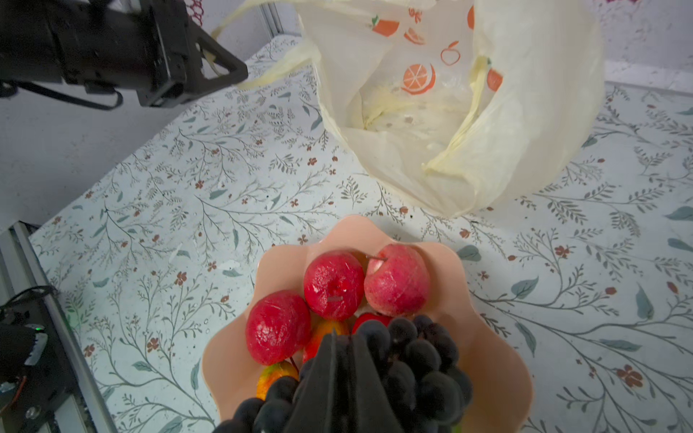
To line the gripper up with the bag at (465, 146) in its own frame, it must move 3.9 centimetres up.
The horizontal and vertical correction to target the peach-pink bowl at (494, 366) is 11.5 centimetres to the right and 9.3 centimetres down.
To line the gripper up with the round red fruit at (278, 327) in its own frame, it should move 5.8 centimetres to the left and 9.0 centimetres down.
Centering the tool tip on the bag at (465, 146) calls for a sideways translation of 11.0 centimetres to the right.
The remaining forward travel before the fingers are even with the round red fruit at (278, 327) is 8.4 centimetres.
